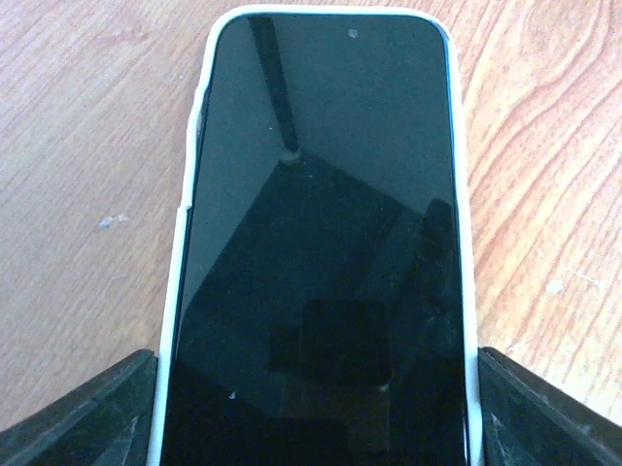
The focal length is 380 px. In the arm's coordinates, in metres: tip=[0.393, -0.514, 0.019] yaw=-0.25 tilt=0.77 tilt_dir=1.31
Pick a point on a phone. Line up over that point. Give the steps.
Phone: at (318, 345)
Spot straight below the gripper: (313, 373)
Offset right in the picture ~ 0.001 m
Offset up in the picture ~ 0.007 m
Picture right, in the arm's axes = (cos(yaw), sin(yaw)) = (cos(-0.25), sin(-0.25)) = (0.969, -0.247)
Picture up, in the arm's axes = (-sin(yaw), cos(yaw)) = (0.247, 0.969)
Move = offset right * picture right + offset up * picture up = 0.001 * (0.969, -0.247) + 0.007 * (0.247, 0.969) = (0.003, 0.007) m
Goal = tip + move = (0.393, -0.514) + (0.003, 0.007) = (0.396, -0.507) m
Distance to move = sqrt(0.003**2 + 0.007**2) = 0.008 m
Lined up before moving (within 0.02 m)? 0.008 < 0.02, so yes
